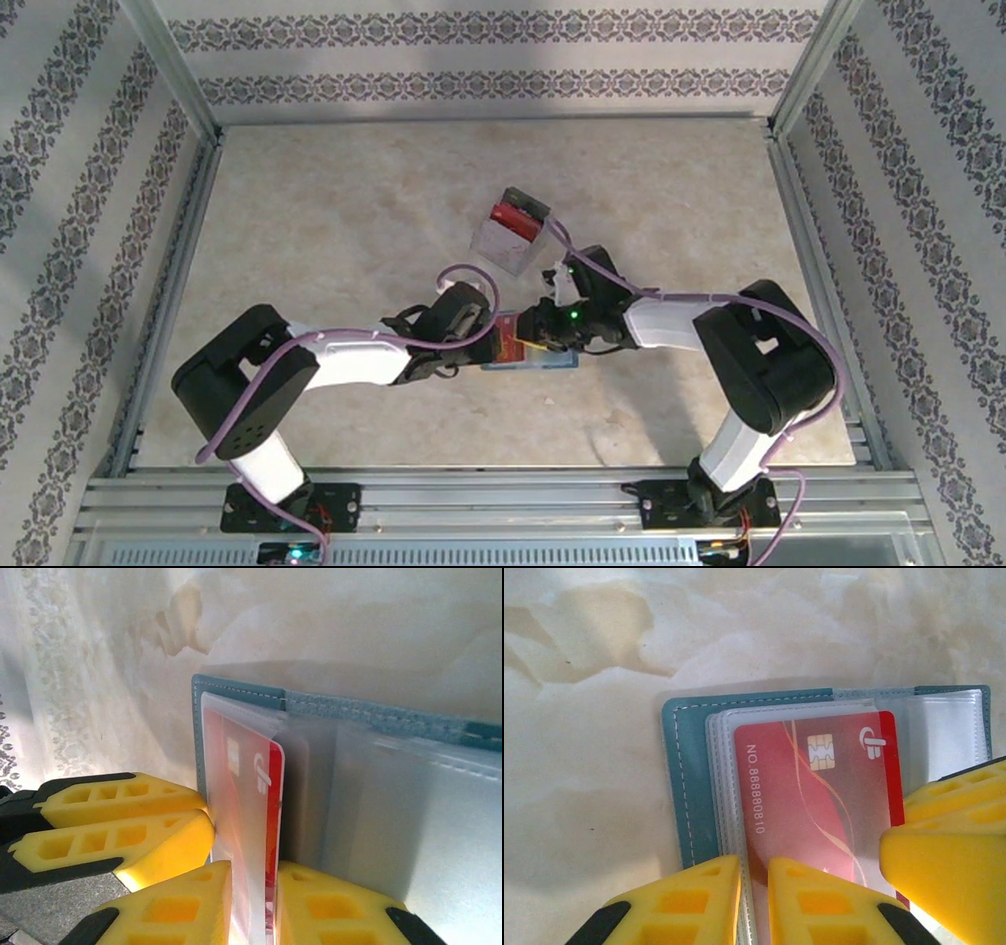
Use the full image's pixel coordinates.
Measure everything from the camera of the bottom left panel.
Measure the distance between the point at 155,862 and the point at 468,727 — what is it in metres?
0.094

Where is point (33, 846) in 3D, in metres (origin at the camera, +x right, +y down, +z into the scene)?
(-0.072, 0.029, 0.102)

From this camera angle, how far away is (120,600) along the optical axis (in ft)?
0.569

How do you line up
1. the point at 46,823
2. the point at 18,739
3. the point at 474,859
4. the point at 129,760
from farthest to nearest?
the point at 18,739 → the point at 129,760 → the point at 46,823 → the point at 474,859

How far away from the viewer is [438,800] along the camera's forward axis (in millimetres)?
66

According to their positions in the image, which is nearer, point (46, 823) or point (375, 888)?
point (375, 888)

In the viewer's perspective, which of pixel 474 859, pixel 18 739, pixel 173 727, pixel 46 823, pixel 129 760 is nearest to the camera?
pixel 474 859

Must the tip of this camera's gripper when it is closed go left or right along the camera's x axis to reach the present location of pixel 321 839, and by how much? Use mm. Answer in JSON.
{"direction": "right", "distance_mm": 20}

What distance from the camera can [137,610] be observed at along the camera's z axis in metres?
0.161

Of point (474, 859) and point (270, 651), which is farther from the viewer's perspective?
point (270, 651)

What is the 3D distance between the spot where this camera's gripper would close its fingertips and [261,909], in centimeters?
1.4

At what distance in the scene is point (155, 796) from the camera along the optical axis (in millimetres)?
126

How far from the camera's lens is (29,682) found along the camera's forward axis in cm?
49.5

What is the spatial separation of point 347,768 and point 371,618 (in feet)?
0.121

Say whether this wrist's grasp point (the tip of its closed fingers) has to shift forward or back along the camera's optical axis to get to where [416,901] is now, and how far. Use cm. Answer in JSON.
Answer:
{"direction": "back", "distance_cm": 1.9}

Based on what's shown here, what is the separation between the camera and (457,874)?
0.216 ft

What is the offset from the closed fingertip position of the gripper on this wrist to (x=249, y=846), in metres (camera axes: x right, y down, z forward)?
(-0.001, -0.007, 0.006)

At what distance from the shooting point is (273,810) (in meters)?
0.082

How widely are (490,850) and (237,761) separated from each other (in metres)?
0.067

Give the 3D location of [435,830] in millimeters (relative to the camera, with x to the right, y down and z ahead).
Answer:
(41, 16, 68)

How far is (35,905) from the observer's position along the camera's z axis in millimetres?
89

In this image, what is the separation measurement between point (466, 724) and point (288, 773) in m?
0.045

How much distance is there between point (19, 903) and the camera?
8.8 centimetres

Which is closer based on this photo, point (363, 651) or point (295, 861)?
point (363, 651)

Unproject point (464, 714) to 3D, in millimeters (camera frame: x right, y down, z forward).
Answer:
(44, -9, 63)

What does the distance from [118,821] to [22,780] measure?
62.9 centimetres
